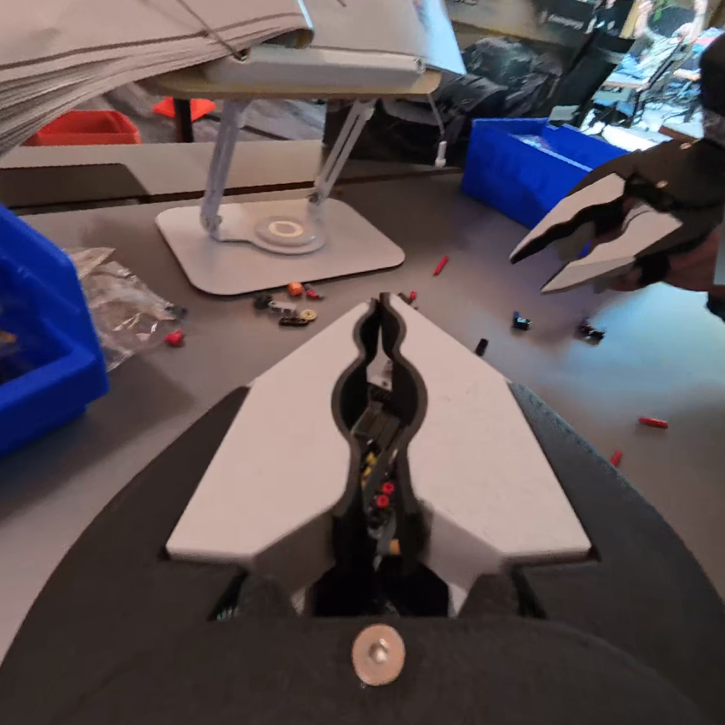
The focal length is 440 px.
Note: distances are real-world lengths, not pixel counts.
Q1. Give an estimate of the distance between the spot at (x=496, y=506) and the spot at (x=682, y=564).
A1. 26 millimetres

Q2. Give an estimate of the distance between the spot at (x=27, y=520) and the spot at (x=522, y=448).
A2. 248 millimetres

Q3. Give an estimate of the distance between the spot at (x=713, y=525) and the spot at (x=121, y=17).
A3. 475 millimetres

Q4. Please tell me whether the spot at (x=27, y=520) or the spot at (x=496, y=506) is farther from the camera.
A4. the spot at (x=27, y=520)

